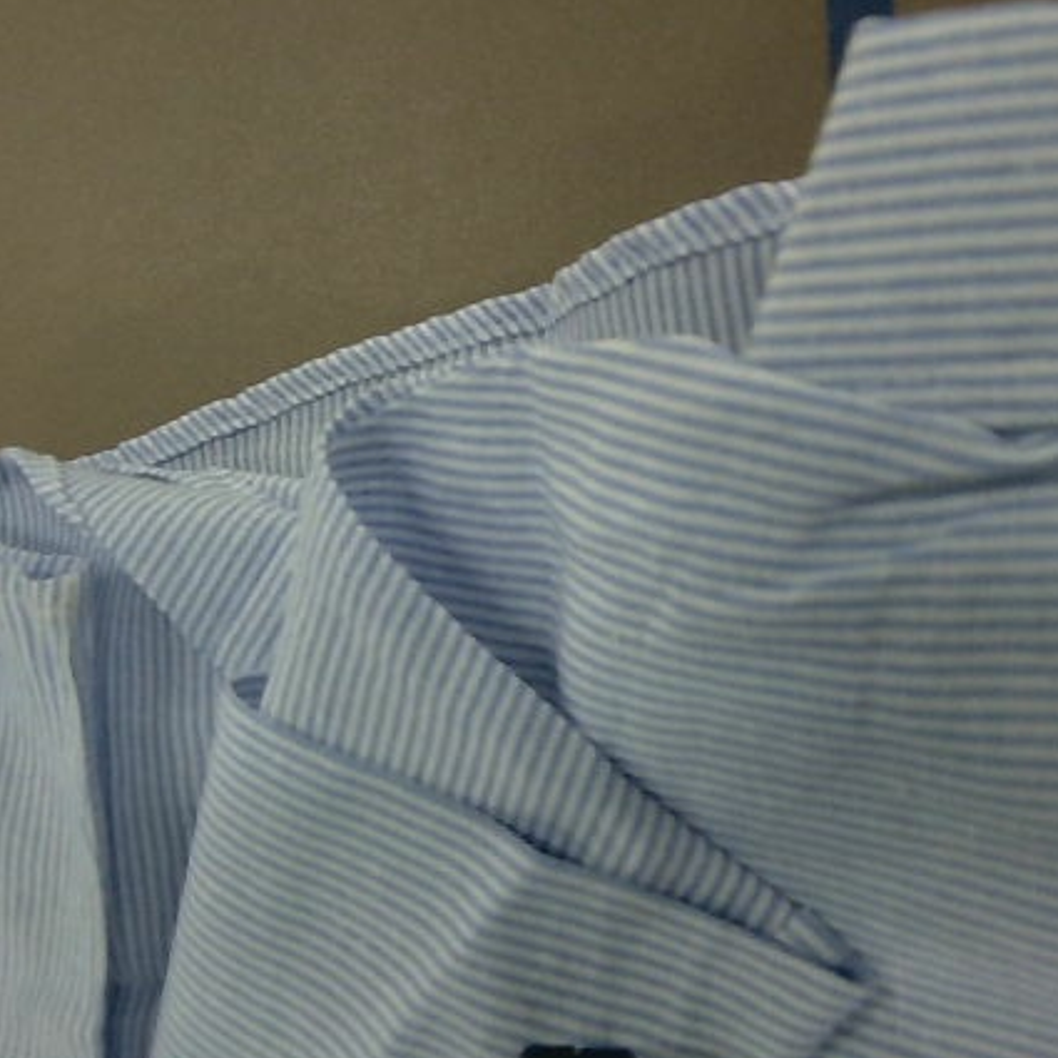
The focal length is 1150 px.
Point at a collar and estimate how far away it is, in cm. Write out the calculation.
Location: (1026, 242)
Edge pixels: (1010, 6), (1010, 426)
Size in pixels = 426 - 6 = 420 px
Physical size ~ 4.0 cm
Depth = focal length * physical size / size in pixels = 1150 * 4.0 / 420 = 11.0 cm
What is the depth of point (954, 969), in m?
0.140
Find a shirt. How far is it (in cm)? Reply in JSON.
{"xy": [710, 653], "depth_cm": 13.6}
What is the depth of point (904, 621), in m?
0.121
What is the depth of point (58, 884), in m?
0.202
